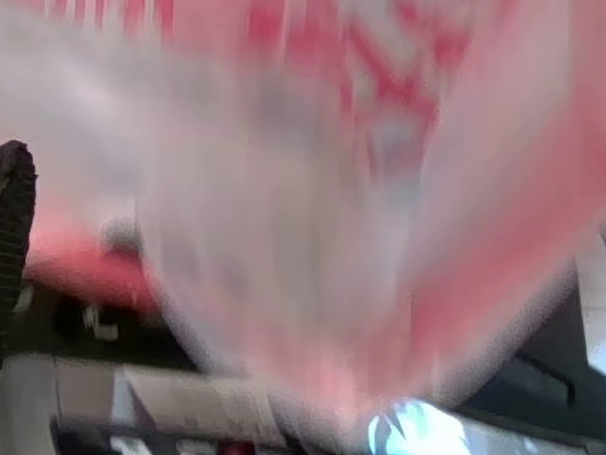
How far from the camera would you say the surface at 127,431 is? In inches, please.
19.9 inches
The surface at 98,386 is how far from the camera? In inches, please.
18.3 inches
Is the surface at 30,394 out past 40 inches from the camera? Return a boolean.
False
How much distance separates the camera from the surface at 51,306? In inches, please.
18.2 inches
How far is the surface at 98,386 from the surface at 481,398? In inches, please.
8.8 inches
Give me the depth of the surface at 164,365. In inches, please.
17.1 inches
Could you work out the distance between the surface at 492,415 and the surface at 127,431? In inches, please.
9.2 inches
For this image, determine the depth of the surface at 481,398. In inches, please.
17.1 inches
